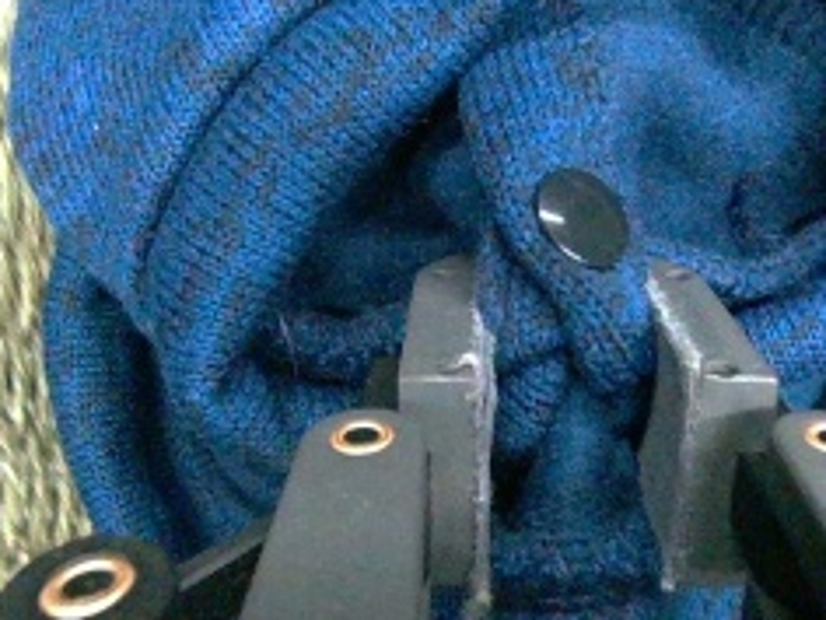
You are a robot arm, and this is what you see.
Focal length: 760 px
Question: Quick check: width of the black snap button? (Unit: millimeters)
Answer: 12 mm

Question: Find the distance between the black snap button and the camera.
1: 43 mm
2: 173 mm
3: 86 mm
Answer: 3: 86 mm

